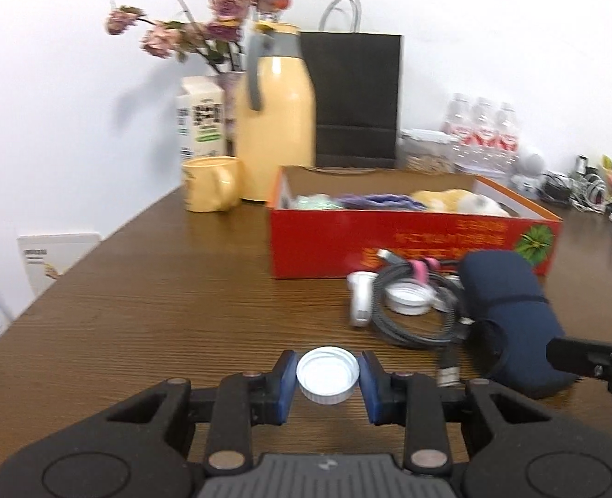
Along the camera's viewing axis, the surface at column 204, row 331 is 26.0 centimeters out.
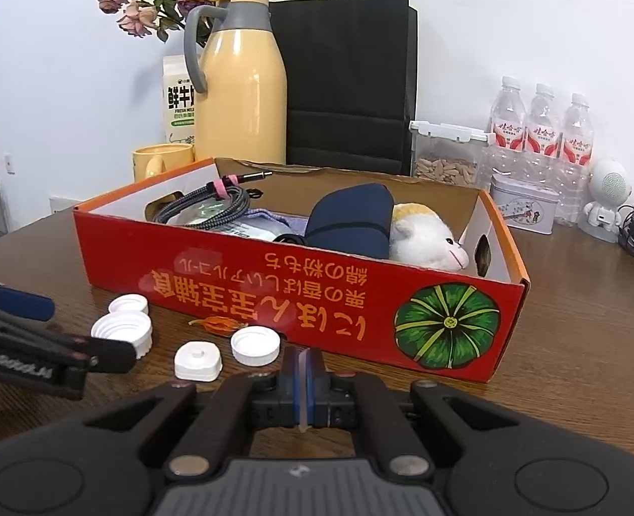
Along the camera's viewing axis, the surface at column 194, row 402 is 8.1 centimeters out.
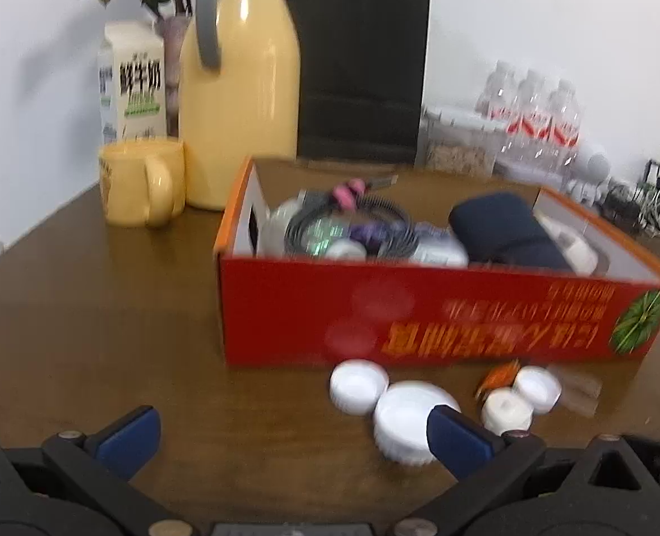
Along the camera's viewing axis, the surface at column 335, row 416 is 20.0 centimeters out.
